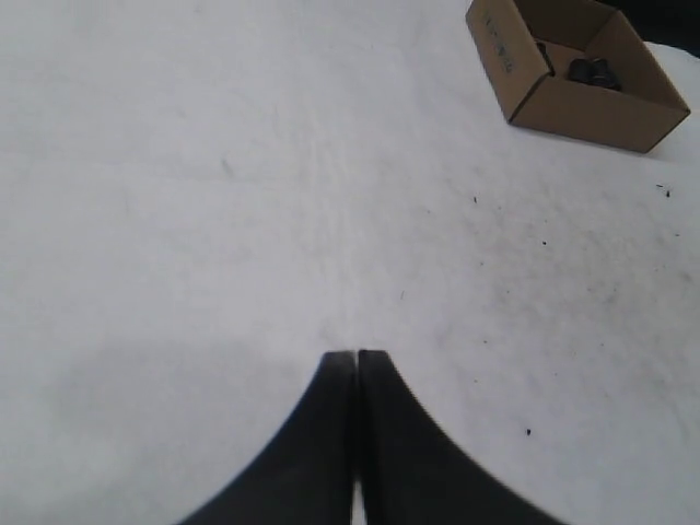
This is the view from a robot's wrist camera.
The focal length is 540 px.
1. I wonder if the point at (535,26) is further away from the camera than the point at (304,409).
Yes.
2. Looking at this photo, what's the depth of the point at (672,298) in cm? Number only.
35.5
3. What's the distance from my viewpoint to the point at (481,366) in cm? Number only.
27.2
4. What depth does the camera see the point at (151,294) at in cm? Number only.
23.5
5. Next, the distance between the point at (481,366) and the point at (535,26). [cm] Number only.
38.0
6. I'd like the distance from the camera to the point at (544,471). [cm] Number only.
24.9
